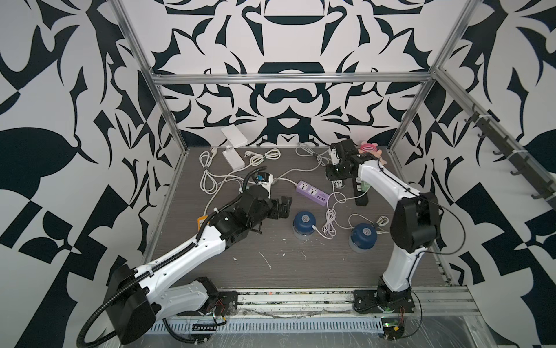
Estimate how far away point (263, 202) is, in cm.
57.3
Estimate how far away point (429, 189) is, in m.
0.97
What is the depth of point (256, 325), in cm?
71.6
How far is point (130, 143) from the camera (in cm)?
83.1
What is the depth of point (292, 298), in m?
0.77
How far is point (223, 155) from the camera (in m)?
1.16
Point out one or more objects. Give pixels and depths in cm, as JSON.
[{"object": "white folding desk lamp", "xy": [235, 139], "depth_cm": 91.3}]
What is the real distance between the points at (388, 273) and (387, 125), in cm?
78.9
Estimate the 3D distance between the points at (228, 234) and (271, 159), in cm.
66.9
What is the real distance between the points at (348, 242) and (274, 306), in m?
0.37
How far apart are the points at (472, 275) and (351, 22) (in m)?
0.99
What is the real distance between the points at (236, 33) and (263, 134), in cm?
49.9
